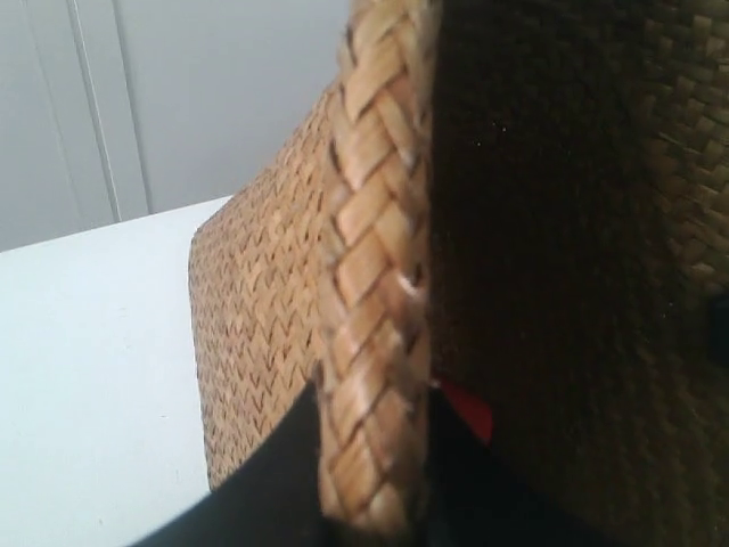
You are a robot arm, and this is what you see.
**what is distance of the spot at pixel [83, 462] to the camera**
The spot at pixel [83, 462] sits about 42.6 cm away.

**Of the spot at pixel [112, 389] and the spot at pixel [17, 480], which one is farther from the camera?**
The spot at pixel [112, 389] is more distant.

**Depth to the spot at pixel [145, 241], please.**
66.3 cm or so.

**How far is the spot at pixel [17, 480] located from the spot at pixel [47, 138]?**
Close to 34.2 cm.

